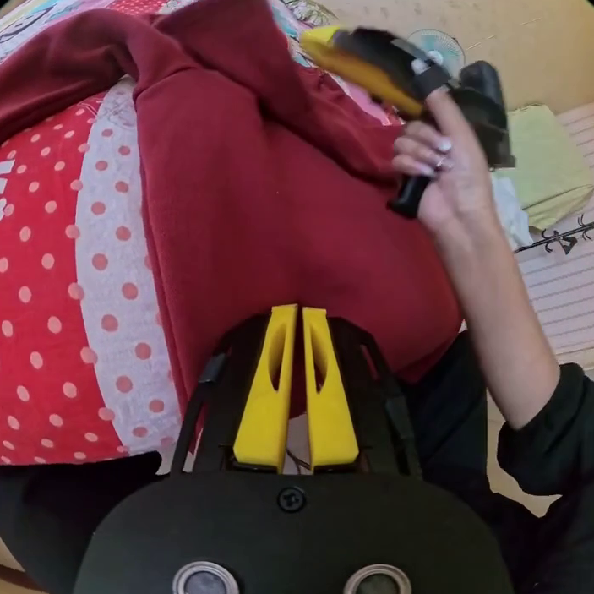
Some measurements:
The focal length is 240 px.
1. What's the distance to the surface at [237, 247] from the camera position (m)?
0.142 metres
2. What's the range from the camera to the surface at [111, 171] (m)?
0.105 metres
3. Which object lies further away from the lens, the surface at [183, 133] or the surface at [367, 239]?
The surface at [367, 239]
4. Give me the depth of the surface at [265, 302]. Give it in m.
0.149 metres
